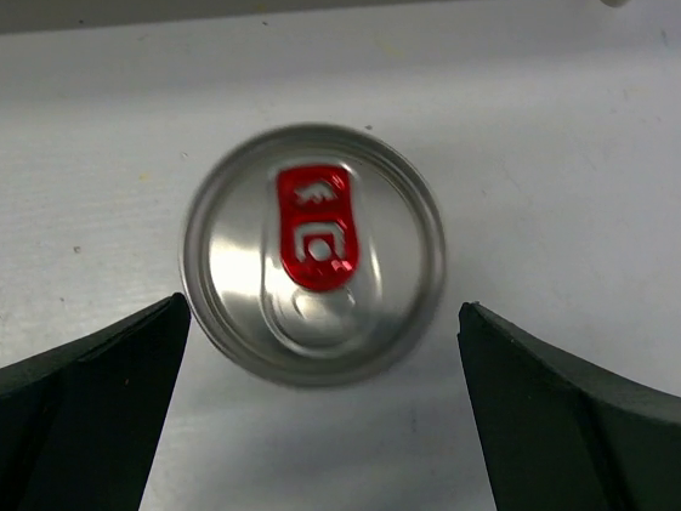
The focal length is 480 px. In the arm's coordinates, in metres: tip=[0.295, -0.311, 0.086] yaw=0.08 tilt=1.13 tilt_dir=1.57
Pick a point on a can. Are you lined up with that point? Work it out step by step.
Can: pixel (313, 244)
Where the gripper would land if it went straight down: (321, 310)
Error right in the picture ≈ -0.011 m
Error up in the picture ≈ 0.005 m
Picture right, in the arm's axes = (cos(yaw), sin(yaw)) = (cos(0.08), sin(0.08)) = (0.997, 0.080)
Picture up, in the arm's axes = (-sin(yaw), cos(yaw)) = (-0.080, 0.997)
Move = error right · picture right + error up · picture up = -0.011 · (0.997, 0.080) + 0.005 · (-0.080, 0.997) = (-0.011, 0.004) m
Goal = tip + move = (0.295, -0.311) + (-0.011, 0.004) = (0.284, -0.307) m
Length of the move = √((-0.011)² + 0.004²) = 0.012 m
Lined up (within 0.02 m)? 0.012 < 0.02, so yes
